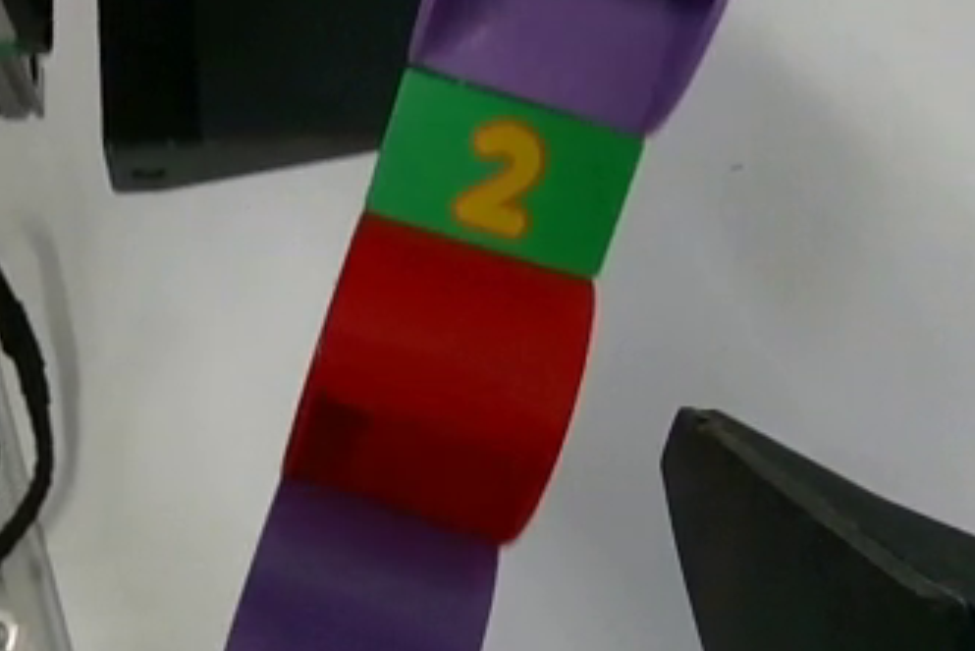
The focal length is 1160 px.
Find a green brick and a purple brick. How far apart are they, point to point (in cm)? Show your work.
Green brick: at (466, 195), depth ≈ 14.4 cm
Purple brick: at (578, 13), depth ≈ 13.3 cm
Gap across the image ≈ 2.3 cm
Depth gap = 14.4 - 13.3 = 1.1 cm
Total distance = √(gap across the image² + depth gap²) = √(2.3² + 1.1²) = 2.5 cm
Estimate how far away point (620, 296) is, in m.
0.348
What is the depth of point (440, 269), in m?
0.144
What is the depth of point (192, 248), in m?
0.454
